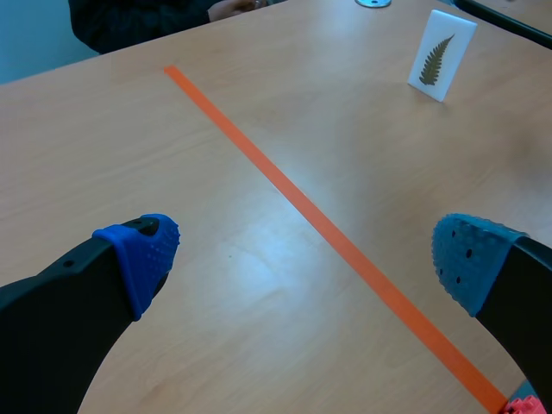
Estimate the real-world distance between the spot at (535, 341) and the spot at (21, 394). Give it in centimeters. 11
Estimate the real-world distance between the spot at (345, 282) and the spot at (302, 335). Give it in centimeters. 7
Estimate the real-world distance between the spot at (298, 272) and the spot at (280, 217). Give it in centimeters. 7
